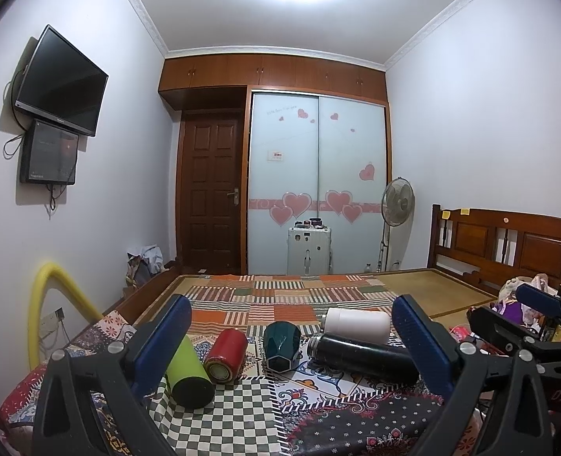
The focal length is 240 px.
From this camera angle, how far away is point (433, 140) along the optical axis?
5.293ft

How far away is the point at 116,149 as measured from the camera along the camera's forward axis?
4.928 ft

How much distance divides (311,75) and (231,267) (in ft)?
8.004

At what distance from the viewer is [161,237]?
2.626 metres

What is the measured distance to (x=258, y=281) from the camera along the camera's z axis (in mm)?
1467

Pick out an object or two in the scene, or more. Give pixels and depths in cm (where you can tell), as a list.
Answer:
- black flask [364,357]: 33.9 cm
- yellow tube [49,270]
- bed [421,288]: 125.2 cm
- white case [309,249]: 201.2 cm
- fan [398,206]: 187.6 cm
- wooden headboard [516,245]

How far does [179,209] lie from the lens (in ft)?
9.360

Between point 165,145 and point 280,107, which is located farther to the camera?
point 165,145

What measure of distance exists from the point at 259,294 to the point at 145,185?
1725mm

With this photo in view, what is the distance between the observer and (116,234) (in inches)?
63.06

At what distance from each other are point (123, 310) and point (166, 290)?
46.9 cm

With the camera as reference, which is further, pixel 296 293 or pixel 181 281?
pixel 181 281

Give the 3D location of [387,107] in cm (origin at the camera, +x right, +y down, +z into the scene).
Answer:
(119.1, -136.6, 228.8)

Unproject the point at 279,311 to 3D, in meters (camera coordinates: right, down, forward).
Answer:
(-0.006, 0.377, 1.045)

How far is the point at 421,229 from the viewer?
6.150 feet

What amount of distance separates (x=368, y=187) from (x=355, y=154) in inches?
14.79

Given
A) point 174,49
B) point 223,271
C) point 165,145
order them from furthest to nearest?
1. point 223,271
2. point 165,145
3. point 174,49

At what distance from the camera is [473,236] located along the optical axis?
1206mm
